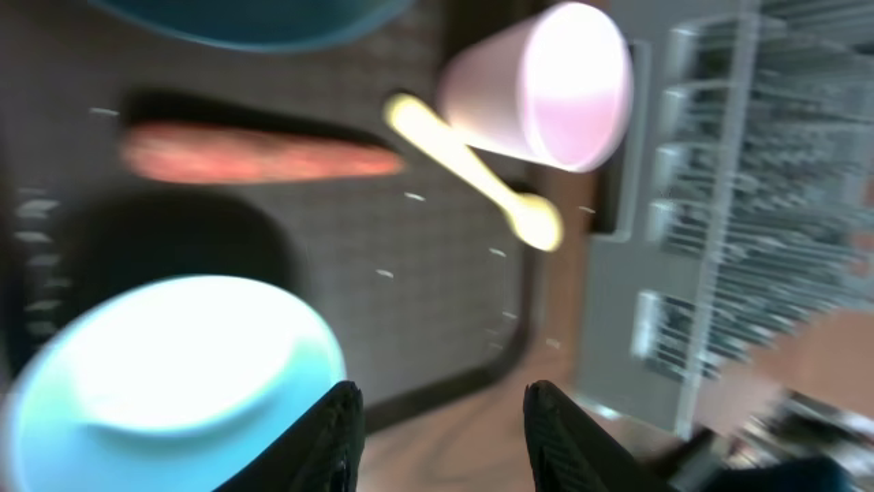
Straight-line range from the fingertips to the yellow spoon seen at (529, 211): 9 in.
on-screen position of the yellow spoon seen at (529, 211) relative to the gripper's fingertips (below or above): Above.
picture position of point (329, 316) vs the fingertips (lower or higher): Higher.
